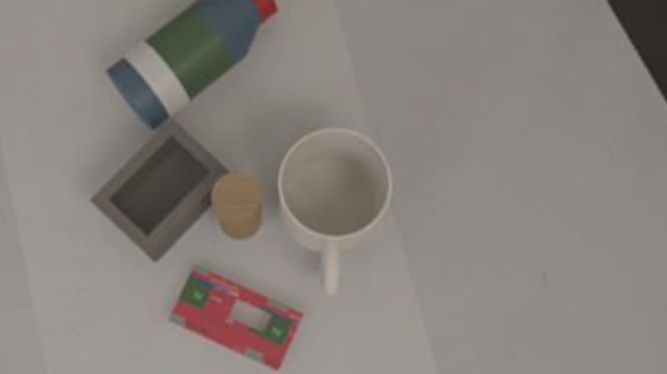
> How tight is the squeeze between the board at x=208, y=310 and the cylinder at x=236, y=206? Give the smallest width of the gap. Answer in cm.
2.9
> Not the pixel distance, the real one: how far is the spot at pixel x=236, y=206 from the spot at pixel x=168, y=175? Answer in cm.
8.9
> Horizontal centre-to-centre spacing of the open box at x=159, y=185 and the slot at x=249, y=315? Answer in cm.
10.3
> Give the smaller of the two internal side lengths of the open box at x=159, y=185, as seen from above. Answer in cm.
3.7
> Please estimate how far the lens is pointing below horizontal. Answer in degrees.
76
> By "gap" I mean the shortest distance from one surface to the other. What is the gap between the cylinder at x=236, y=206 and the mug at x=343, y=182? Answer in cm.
1.2
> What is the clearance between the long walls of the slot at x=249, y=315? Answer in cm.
1.4
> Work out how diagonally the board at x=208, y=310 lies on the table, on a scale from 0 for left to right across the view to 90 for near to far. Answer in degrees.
24
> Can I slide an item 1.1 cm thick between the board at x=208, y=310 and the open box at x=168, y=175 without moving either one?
Yes.
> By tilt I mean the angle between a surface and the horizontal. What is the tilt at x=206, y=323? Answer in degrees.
0
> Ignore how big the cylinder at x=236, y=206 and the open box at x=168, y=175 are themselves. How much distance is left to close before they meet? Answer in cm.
0.6
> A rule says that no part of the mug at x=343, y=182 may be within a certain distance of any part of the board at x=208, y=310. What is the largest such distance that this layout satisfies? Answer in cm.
2.6
